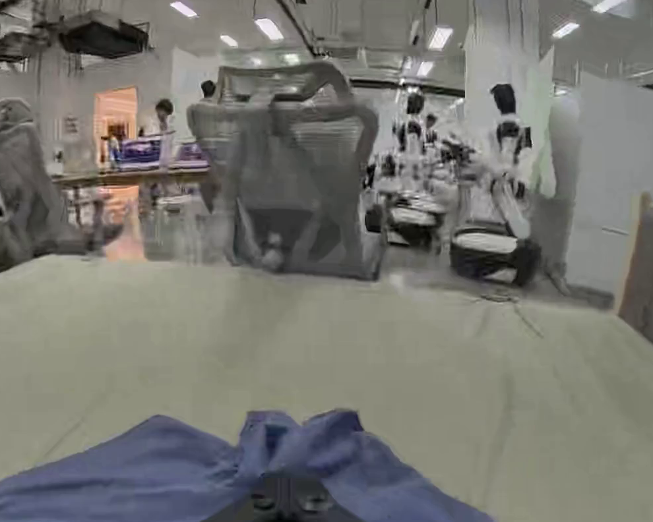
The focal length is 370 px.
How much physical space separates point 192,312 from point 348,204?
0.517 metres

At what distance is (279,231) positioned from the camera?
1.064 m

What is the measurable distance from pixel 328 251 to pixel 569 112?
2846 mm

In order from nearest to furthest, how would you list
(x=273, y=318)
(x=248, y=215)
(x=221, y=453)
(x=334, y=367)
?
1. (x=221, y=453)
2. (x=334, y=367)
3. (x=273, y=318)
4. (x=248, y=215)

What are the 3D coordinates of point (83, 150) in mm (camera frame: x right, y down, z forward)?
(-1452, -722, 1922)

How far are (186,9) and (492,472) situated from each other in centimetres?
814.7

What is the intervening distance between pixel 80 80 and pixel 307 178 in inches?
314.22

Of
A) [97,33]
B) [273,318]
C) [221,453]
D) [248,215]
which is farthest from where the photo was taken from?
[97,33]

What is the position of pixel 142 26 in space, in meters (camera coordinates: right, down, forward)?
(-3.483, -4.798, 5.993)

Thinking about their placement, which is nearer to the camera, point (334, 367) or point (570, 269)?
point (334, 367)

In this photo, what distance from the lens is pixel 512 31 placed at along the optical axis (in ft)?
15.466

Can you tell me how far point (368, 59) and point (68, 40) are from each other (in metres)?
5.683

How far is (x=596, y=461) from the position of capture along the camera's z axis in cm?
37.5

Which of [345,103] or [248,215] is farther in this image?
[248,215]

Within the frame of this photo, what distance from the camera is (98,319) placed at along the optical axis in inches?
26.92

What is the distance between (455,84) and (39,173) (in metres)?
7.072

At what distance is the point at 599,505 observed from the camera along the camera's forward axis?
0.991ft

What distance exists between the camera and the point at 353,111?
0.843 m

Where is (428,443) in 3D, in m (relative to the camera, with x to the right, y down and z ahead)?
(0.132, 0.225, 0.423)

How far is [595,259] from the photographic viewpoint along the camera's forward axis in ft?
8.425

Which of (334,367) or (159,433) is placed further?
(334,367)

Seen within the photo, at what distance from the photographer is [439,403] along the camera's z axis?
510mm

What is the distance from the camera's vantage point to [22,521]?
0.721 feet
